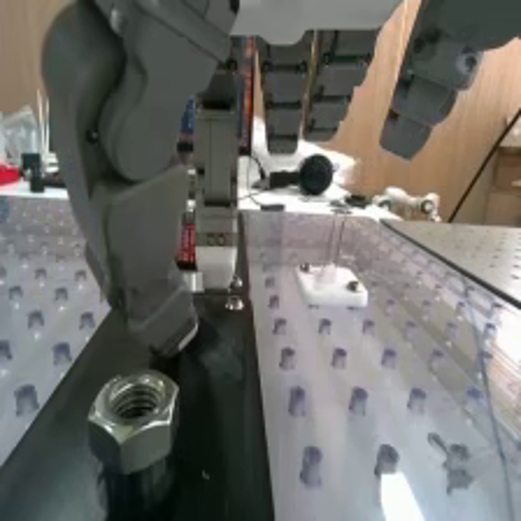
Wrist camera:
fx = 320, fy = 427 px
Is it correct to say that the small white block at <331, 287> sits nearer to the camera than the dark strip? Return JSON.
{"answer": "no"}
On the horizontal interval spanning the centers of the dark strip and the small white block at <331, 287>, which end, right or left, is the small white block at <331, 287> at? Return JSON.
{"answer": "right"}
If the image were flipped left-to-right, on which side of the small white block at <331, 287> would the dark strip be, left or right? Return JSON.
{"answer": "right"}
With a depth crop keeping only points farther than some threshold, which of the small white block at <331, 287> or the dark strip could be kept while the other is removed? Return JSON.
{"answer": "the small white block"}
